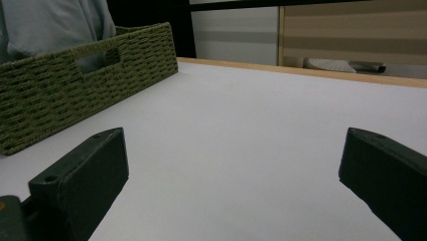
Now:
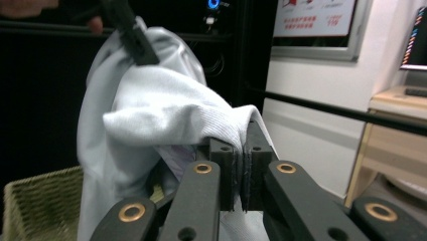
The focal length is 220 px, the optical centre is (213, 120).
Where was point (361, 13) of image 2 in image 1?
out of view
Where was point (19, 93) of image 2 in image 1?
out of view
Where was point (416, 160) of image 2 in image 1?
[319, 37]
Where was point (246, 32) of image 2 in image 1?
out of view
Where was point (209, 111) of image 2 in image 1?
out of view
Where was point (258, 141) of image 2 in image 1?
on the gripper
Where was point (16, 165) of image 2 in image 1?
out of view
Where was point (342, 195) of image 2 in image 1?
hidden
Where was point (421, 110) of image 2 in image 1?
out of view
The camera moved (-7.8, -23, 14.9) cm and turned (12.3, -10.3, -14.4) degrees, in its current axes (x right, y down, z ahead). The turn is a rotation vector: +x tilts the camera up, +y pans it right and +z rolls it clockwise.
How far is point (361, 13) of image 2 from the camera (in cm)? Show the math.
Match in image 1: out of view, so can't triangulate
Estimated depth: about 112.2 cm
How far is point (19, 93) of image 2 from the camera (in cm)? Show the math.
Match in image 1: out of view, so can't triangulate
Estimated depth: about 84.3 cm
